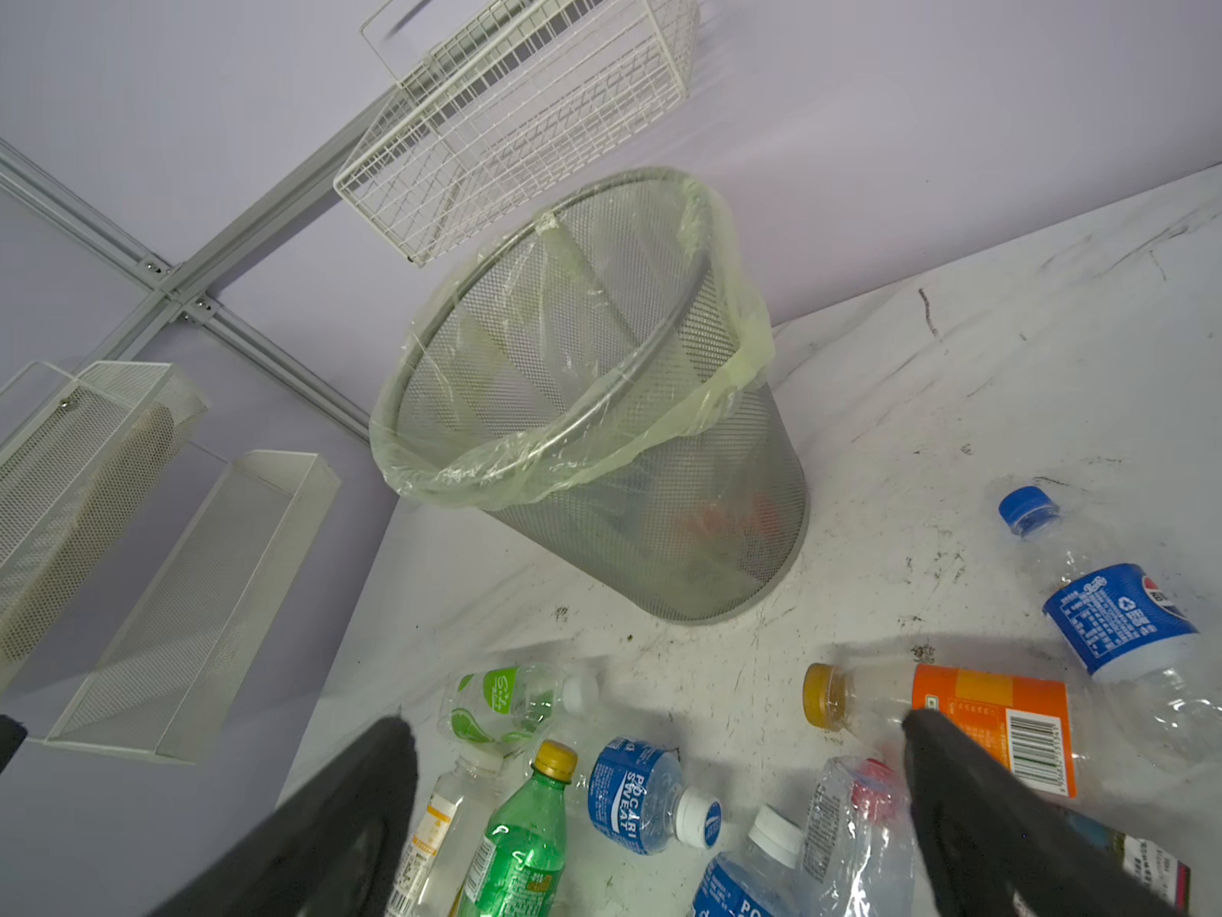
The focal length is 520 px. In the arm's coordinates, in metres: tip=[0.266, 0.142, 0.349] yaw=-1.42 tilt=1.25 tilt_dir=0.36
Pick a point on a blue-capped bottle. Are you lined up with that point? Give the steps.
Blue-capped bottle: pixel (1172, 692)
Going straight down, the gripper lands at: (941, 868)
Gap right in the picture: about 0.138 m
Gap up in the picture: about 0.057 m
Picture right, in the arm's axes = (cos(yaw), sin(yaw)) = (cos(-1.42), sin(-1.42)) = (0.150, -0.989)
Picture up, in the arm's axes = (-sin(yaw), cos(yaw)) = (0.989, 0.150)
Move = gap right * picture right + gap up * picture up = 0.138 * (0.150, -0.989) + 0.057 * (0.989, 0.150) = (0.077, -0.128) m
New position = tip + move = (0.266, 0.142) + (0.077, -0.128) = (0.343, 0.014) m
Length of the move = sqrt(0.077^2 + (-0.128)^2) = 0.149 m
Lined up (within 0.02 m)? 0.149 >= 0.02, so no
